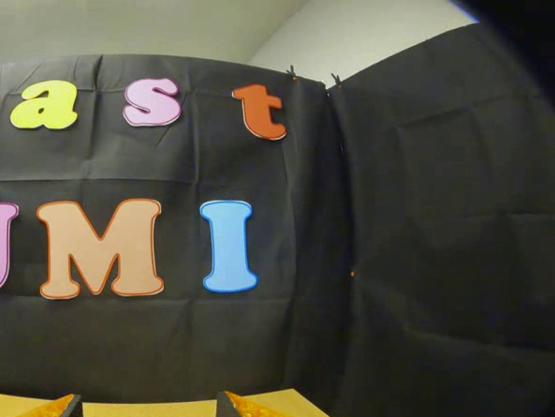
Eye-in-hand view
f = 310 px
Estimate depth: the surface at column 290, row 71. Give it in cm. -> 145.0 centimetres
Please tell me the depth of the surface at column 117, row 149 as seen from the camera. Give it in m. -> 0.834 metres
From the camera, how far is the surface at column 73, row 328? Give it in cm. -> 61.4 centimetres
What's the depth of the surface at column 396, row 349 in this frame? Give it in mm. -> 877 millimetres
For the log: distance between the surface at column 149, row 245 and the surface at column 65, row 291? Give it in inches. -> 10.9 inches
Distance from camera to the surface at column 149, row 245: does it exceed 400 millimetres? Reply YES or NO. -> YES
